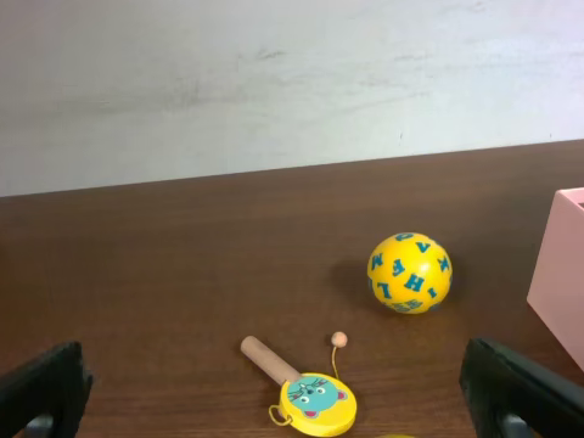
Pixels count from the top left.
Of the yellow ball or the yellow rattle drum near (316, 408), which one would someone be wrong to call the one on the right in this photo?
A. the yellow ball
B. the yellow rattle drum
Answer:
B. the yellow rattle drum
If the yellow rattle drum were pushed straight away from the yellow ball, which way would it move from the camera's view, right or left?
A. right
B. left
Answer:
B. left
